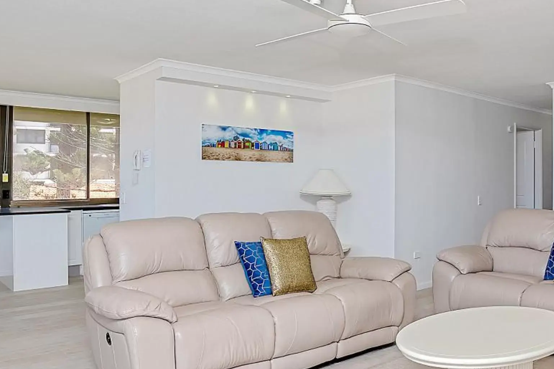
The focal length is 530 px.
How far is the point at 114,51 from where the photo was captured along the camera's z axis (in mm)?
4776

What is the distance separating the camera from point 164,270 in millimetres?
3489

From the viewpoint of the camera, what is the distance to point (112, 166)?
787 cm

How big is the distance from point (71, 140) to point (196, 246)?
459 centimetres

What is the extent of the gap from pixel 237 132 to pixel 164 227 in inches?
94.2

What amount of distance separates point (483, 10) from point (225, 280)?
2.50 meters

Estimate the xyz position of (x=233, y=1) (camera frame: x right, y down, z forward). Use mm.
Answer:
(-264, -1150, 3427)

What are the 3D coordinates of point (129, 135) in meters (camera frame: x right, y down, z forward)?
(-1.56, -0.51, 5.79)

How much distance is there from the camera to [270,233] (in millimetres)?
4013

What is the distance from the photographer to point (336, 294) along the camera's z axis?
3.51 metres

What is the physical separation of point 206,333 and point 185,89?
3161 millimetres

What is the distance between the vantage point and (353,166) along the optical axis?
20.4ft

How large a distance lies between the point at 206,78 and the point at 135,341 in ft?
10.7

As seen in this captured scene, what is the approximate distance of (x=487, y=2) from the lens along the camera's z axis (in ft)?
11.0

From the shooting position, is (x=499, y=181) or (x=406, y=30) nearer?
(x=406, y=30)

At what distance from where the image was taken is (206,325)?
2.89 m

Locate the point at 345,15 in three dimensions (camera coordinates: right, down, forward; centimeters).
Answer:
(39, -95, 302)

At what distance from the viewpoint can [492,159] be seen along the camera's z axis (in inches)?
278

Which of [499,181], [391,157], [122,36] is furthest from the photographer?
[499,181]

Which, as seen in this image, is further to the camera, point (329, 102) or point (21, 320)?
point (329, 102)

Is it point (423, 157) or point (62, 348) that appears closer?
point (62, 348)

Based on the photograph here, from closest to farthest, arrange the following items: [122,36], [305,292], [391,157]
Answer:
[305,292], [122,36], [391,157]

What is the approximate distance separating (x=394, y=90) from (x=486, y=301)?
104 inches
